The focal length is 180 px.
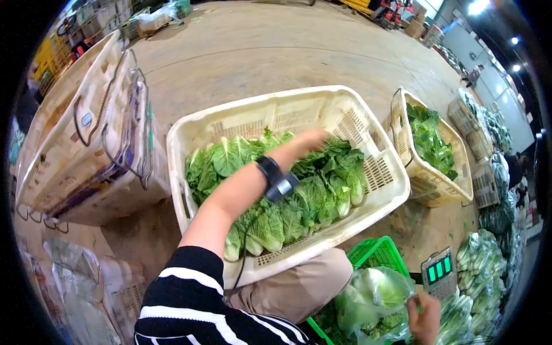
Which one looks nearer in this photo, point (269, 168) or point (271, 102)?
point (269, 168)

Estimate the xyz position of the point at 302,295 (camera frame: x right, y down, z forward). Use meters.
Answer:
(0.052, 0.269, 0.318)

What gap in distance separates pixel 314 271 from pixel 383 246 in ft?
1.240

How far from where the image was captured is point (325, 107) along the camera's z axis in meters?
0.654

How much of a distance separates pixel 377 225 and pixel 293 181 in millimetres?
727

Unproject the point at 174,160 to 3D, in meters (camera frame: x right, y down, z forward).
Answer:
(-0.275, -0.033, 0.409)

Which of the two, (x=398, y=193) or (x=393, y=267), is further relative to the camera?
(x=393, y=267)

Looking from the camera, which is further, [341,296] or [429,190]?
[429,190]

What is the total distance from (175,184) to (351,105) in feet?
2.157

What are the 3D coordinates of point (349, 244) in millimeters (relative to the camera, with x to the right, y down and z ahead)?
(331, 337, 739)

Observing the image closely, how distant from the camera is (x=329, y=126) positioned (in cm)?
77.5

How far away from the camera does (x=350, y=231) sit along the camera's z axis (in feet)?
1.314

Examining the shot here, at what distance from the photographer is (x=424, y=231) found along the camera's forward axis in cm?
84.9

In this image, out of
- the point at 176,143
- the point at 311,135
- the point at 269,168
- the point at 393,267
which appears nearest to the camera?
the point at 269,168

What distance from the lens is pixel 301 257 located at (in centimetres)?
36.3

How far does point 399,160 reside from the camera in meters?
0.498

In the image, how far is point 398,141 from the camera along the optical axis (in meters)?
0.657

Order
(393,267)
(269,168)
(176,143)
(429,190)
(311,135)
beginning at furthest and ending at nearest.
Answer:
(429,190) → (393,267) → (176,143) → (311,135) → (269,168)

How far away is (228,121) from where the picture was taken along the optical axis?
0.539 metres

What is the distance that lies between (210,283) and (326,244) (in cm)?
28.3

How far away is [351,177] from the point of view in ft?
2.149

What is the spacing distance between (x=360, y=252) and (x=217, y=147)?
639 millimetres

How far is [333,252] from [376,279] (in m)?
0.277
